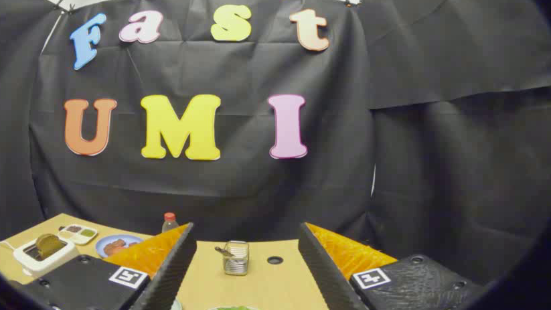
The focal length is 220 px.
Tell me whether the spot at pixel (x=328, y=89) is closer to the camera than the red-capped bottle at (x=169, y=221).
no
Quick one: depth of the spot at pixel (x=325, y=154)?
96.8 cm
What's the camera's distance to the blue plate at (x=117, y=245)?
57.0 cm
What is the distance between the camera and the spot at pixel (x=283, y=211)?
98.7 cm
